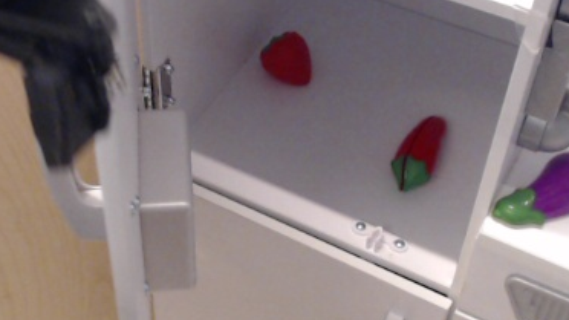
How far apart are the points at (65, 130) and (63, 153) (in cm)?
1.4
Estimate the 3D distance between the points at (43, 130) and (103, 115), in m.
0.03
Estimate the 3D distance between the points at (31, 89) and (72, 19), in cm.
2.8
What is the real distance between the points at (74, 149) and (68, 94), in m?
0.03
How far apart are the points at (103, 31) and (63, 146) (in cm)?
5.0
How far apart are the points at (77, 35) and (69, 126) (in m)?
0.04
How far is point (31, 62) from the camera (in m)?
0.29
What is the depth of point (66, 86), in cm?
27.9
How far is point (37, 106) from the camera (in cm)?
28.9
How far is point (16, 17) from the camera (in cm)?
27.2
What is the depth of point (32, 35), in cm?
29.3
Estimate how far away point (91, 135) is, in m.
0.32
